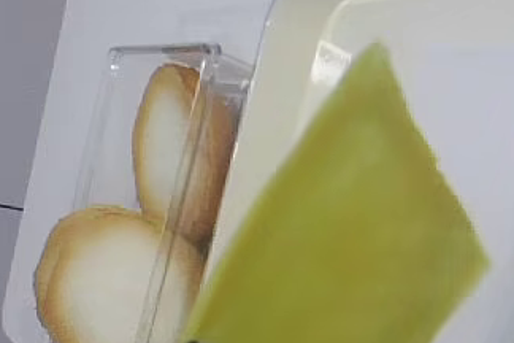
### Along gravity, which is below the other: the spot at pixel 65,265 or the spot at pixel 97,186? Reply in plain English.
The one that's lower is the spot at pixel 97,186.

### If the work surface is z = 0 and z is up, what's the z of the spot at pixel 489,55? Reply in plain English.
Relative to the work surface, the height of the spot at pixel 489,55 is 0.0cm.

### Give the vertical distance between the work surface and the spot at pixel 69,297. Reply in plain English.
The spot at pixel 69,297 is 6.6cm above the work surface.

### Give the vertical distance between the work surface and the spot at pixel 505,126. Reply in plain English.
The spot at pixel 505,126 is 0.0cm above the work surface.

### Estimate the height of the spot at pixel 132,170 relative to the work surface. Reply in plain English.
Relative to the work surface, the height of the spot at pixel 132,170 is 2.6cm.

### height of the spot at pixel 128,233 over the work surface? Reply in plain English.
Relative to the work surface, the height of the spot at pixel 128,233 is 5.0cm.

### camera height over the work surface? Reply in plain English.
The lens's height over the work surface is 20.0cm.

